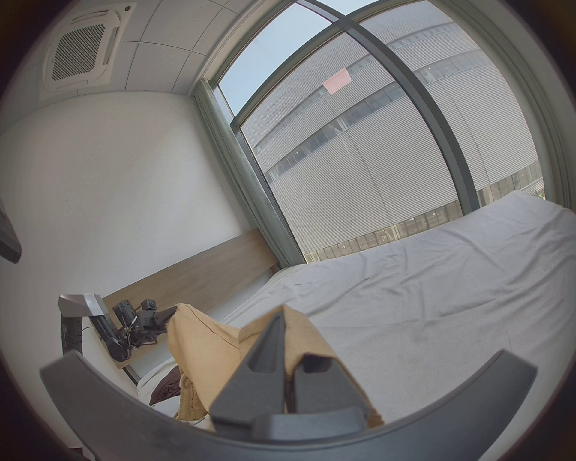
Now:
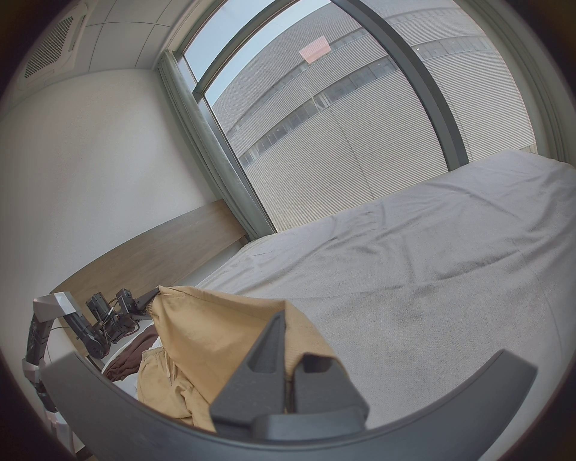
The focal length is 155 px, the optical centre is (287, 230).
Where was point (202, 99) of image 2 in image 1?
[239, 133]
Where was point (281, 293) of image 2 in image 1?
[329, 322]
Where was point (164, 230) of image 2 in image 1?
[207, 257]
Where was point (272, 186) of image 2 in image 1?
[304, 220]
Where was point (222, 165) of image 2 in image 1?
[260, 199]
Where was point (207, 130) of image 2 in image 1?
[246, 165]
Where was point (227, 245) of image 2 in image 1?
[261, 272]
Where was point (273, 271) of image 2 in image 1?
[317, 303]
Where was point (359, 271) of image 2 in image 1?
[389, 308]
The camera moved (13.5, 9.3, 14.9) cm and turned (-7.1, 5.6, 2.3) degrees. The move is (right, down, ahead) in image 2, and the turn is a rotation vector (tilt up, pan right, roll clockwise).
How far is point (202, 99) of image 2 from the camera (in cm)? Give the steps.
Match in image 1: (239, 133)
Lens distortion: too large to triangulate
Depth by eye ≈ 116.7 cm
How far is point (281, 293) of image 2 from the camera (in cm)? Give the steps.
Match in image 1: (329, 322)
Lens distortion: too large to triangulate
Depth by eye ≈ 40.3 cm
